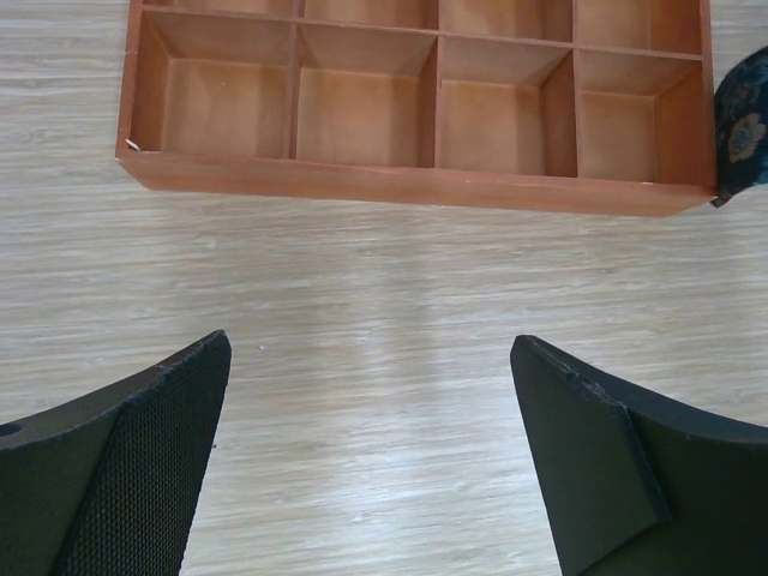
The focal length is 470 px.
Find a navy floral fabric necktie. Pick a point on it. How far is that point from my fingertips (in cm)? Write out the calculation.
Where the fingertips would meet: pixel (374, 348), depth ≈ 14.9 cm
Navy floral fabric necktie: pixel (742, 93), depth ≈ 26.5 cm
Forward = object depth - fingertip depth = 26.5 - 14.9 = 11.6 cm
Right of the fingertips ≈ 20.6 cm
Down from the fingertips ≈ -13.1 cm
Distance = sqrt(forward^2 + right^2 + down^2) = sqrt(11.6^2 + 20.6^2 + (-13.1)^2) = 27.0 cm
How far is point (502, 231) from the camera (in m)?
0.313
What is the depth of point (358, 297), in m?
0.297
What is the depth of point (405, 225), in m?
0.306
